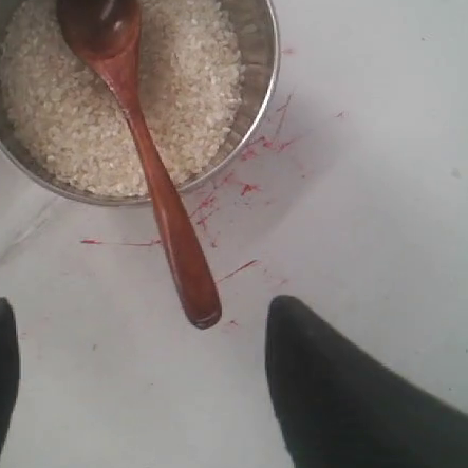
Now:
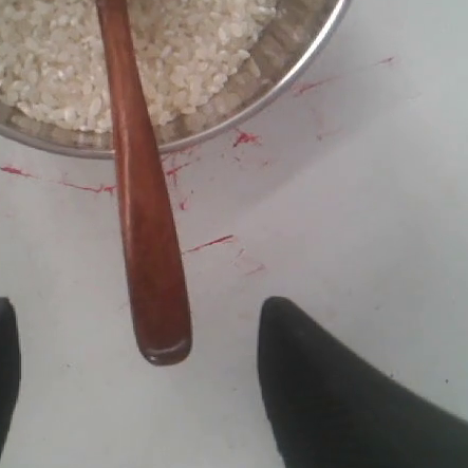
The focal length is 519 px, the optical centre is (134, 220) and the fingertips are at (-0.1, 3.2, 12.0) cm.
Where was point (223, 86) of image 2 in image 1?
[217, 151]
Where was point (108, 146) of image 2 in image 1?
[146, 197]
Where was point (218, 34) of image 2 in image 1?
[206, 121]
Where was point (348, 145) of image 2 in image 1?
[326, 178]
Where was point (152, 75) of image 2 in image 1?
[168, 153]
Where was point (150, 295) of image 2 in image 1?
[186, 279]
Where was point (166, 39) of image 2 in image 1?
[173, 131]
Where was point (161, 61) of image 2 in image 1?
[172, 144]
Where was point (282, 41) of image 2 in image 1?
[248, 115]
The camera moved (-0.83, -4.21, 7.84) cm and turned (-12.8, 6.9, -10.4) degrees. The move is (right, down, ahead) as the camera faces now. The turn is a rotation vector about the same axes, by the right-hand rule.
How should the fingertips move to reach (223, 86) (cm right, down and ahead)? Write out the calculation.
In image 1: (217, 151)
Lens distortion: small
Without the rotation = (217, 151) rotated by (12.8, -6.9, 10.4) degrees = (179, 41)
Parallax in y = 41 - 86 = -45 px
Pixels from centre = 41 - 220 = -179 px
Depth = (focal length * move down - pixels from centre * move ahead) / parallax = (519 * (-4.21) - (-179) * 7.84) / (-45) = (-2184.99 - (-1403.36)) / (-45) = -781.63 / (-45) = 17.4 cm
Right of the camera = (x - centre x) * depth / focal length = (223 - 134) * 17.4 / 519 = 3.0 cm
Down from the camera = (y - centre y) * depth / focal length = (86 - 220) * 17.4 / 519 = -4.5 cm
From the fingertips = (right, down, depth) - fingertips = (3.0, -4.5, 17.4) - (-0.1, 3.2, 12.0) = (3.1, -7.7, 5.4) cm
Between the fingers? no
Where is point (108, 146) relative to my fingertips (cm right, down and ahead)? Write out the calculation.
In image 1: (146, 197)
Lens distortion: small
Without the rotation = (146, 197) rotated by (12.8, -6.9, 10.4) degrees = (98, 75)
Parallax in y = 75 - 146 = -71 px
Pixels from centre = 75 - 220 = -145 px
Depth = (focal length * move down - pixels from centre * move ahead) / parallax = (519 * (-4.21) - (-145) * 7.84) / (-71) = (-2184.99 - (-1136.8)) / (-71) = -1048.19 / (-71) = 14.8 cm
Right of the camera = (x - centre x) * depth / focal length = (108 - 134) * 14.8 / 519 = -0.7 cm
Down from the camera = (y - centre y) * depth / focal length = (146 - 220) * 14.8 / 519 = -2.1 cm
From the fingertips = (right, down, depth) - fingertips = (-0.7, -2.1, 14.8) - (-0.1, 3.2, 12.0) = (-0.6, -5.3, 2.8) cm
Between the fingers? no
